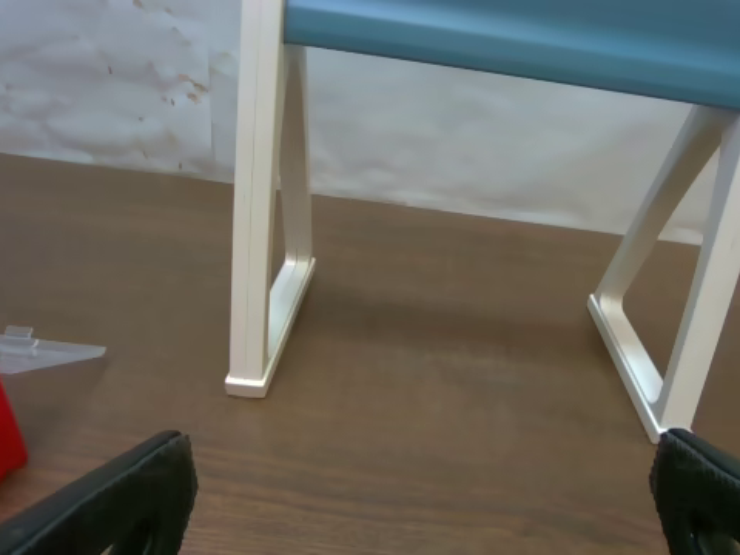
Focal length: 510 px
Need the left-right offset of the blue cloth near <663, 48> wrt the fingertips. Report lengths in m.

In the left-right direction, the blue cloth near <663, 48> is displaced from the claw by 0.126 metres right.

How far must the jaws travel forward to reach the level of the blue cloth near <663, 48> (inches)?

The approach-axis offset between the TCP and the blue cloth near <663, 48> is 9.2 inches.

